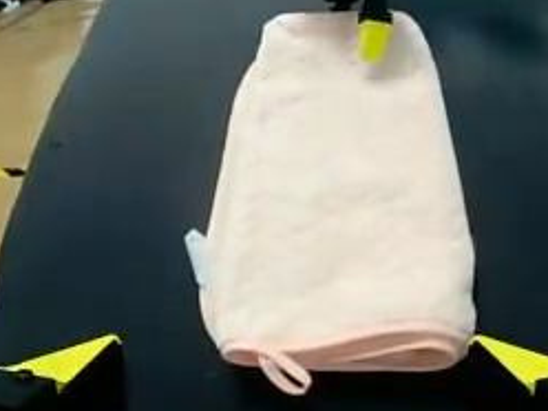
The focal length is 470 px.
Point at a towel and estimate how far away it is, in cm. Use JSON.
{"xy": [336, 259], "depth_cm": 30.6}
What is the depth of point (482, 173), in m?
0.389
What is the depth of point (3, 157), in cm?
137.0
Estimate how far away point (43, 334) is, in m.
0.313
